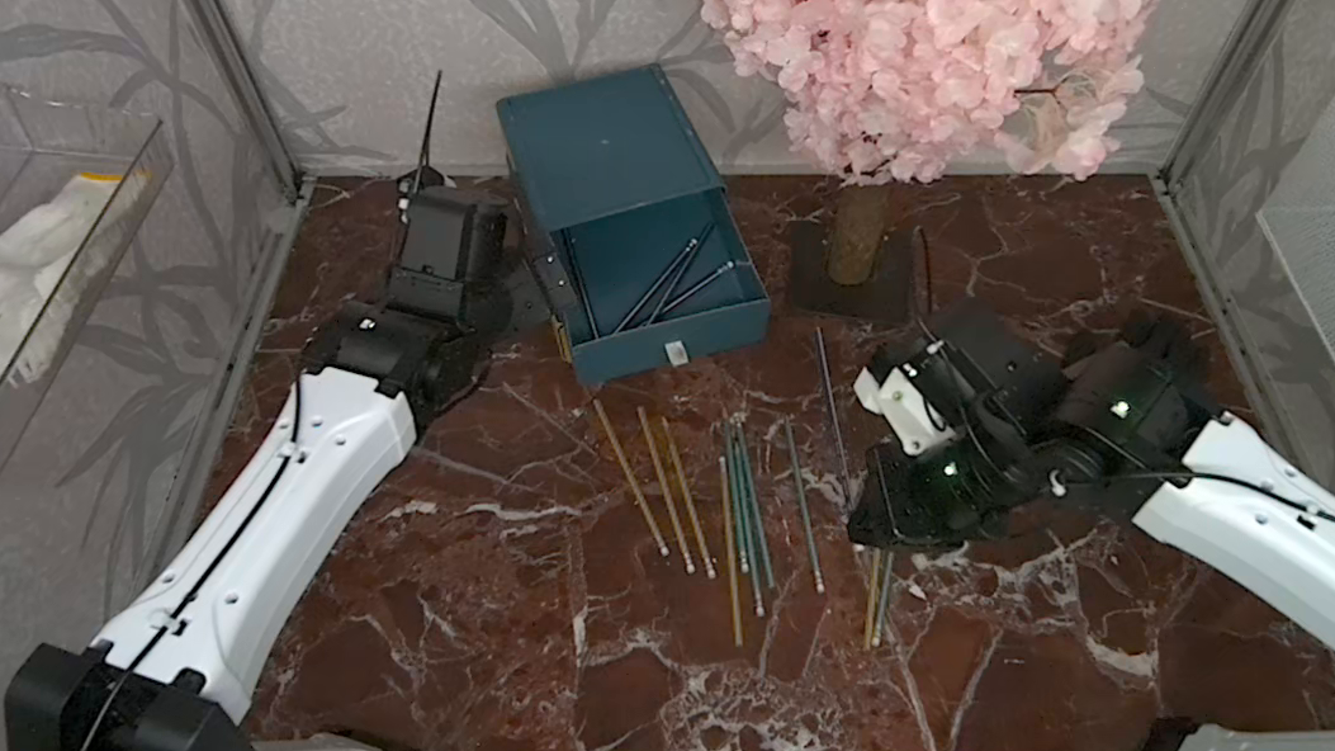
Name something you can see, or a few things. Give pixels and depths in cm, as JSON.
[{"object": "green pencil beside yellow", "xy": [883, 620], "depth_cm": 86.3}, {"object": "teal top drawer", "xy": [672, 284], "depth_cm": 91.3}, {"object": "yellow pencil", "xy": [879, 562], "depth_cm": 89.9}, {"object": "green pencil bundle", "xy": [747, 496], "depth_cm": 93.7}, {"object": "white glove", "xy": [19, 300], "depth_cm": 68.5}, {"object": "teal drawer cabinet", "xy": [651, 253], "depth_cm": 93.2}]
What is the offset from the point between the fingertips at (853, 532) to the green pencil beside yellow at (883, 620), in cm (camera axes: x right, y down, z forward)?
5.3, 12.8, 15.4
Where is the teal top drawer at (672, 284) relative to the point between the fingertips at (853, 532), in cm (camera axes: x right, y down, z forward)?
-14.2, -18.1, 20.4
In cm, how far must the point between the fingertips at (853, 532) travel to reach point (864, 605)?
20.4
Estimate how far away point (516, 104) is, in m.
0.991
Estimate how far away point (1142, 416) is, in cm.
48.5
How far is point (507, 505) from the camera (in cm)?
94.3
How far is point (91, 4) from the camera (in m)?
0.887
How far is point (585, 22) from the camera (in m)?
1.100
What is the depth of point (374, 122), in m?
1.209
